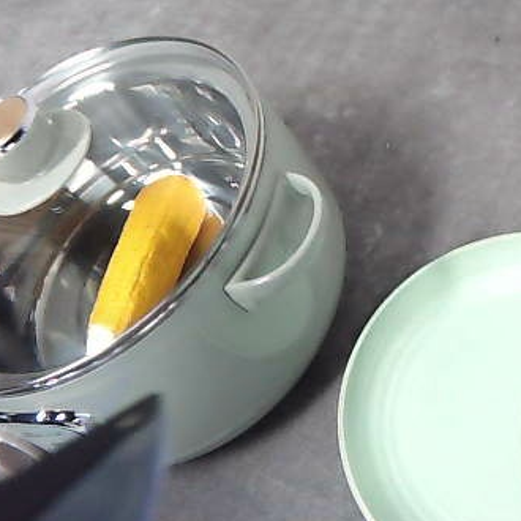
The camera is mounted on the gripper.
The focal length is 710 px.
Is the plate at (502, 387) less than 100 millimeters away from the gripper tips or not?
=> No.
